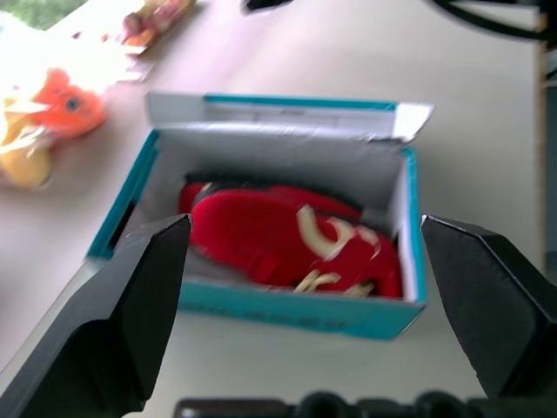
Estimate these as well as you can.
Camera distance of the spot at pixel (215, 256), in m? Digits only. 0.247
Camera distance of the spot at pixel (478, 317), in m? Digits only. 0.076
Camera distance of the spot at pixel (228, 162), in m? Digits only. 0.307
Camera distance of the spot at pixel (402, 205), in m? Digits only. 0.262
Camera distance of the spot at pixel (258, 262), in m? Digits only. 0.243
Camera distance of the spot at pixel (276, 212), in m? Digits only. 0.243
